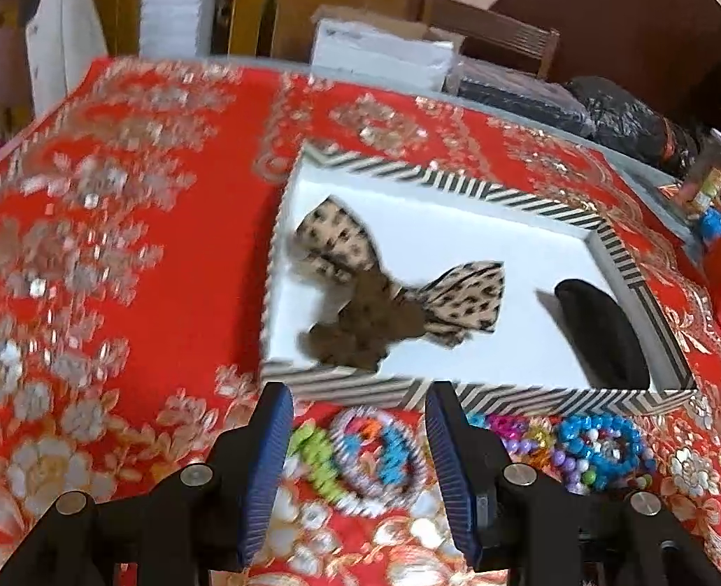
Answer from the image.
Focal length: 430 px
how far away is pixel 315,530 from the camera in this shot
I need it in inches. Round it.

Estimated at 7 inches.

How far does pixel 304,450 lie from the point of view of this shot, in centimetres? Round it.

About 21 centimetres.

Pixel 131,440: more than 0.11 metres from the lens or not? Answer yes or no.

yes

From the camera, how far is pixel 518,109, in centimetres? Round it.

That's 75 centimetres.

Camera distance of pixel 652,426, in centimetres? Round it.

Its depth is about 27 centimetres.

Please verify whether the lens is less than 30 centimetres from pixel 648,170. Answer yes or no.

no

